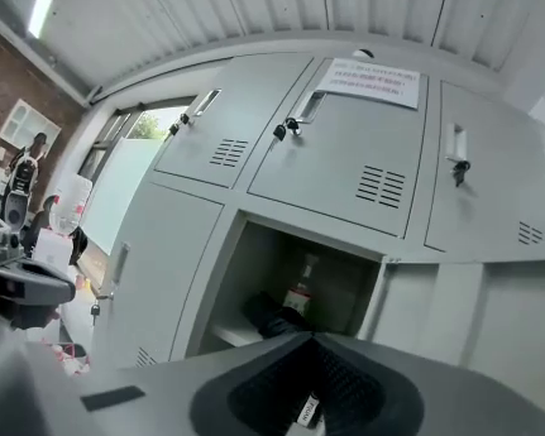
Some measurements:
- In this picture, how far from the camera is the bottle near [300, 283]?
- 17.9 inches
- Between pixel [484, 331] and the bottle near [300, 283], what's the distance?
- 15.9 inches
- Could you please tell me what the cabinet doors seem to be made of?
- The cabinet doors seem to be made of painted metal.
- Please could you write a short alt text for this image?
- A dark-tipped gripper reaches toward an open compartment in a set of grey lockers.
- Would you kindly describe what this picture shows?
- A wide-angle view shows a robot's gripper in front of a bank of grey lockers, with one compartment open and a bottle inside, and a window and some equipment off to the left.
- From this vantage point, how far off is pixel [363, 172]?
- 10.8 inches
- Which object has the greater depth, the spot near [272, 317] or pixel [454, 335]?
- the spot near [272, 317]
